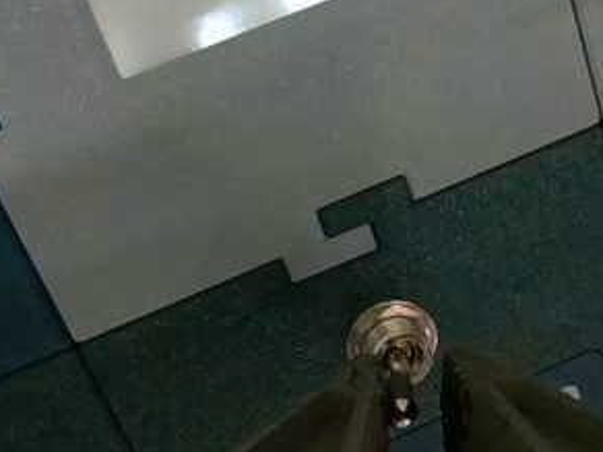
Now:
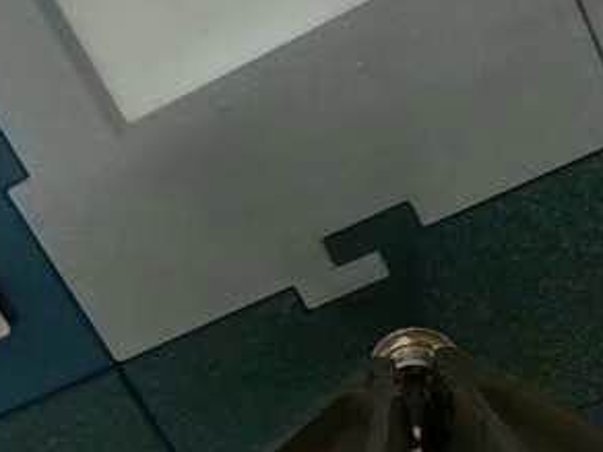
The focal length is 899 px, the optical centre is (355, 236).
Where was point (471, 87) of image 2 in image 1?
[473, 68]
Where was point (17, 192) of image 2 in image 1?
out of view
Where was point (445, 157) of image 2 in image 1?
[441, 133]
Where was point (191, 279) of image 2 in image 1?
[173, 249]
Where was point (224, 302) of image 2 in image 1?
[205, 274]
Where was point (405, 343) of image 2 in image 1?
[389, 316]
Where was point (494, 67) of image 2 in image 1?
[495, 51]
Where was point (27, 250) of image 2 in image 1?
out of view
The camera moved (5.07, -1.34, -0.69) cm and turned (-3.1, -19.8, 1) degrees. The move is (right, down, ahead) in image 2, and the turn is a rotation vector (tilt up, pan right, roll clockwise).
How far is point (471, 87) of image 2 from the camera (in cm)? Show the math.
Same point in image 1: (473, 68)
Lens distortion: small
Corrected for the turn = (473, 68) rotated by (3.1, 19.8, -1) degrees = (819, -11)
Shift in x = 819 − 471 = 348 px
Pixels from centre = 819 − 355 = 464 px
Depth = (focal length × move right − pixels from centre × move ahead) ÷ shift = (899 × 5.07 − 464 × (-0.69)) ÷ 348 = (4557.93 − (-320.16)) ÷ 348 = 4878.09 ÷ 348 = 14.0 cm
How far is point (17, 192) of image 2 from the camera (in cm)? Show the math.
Same point in image 1: out of view, so can't triangulate
Estimated depth ≈ 15.5 cm
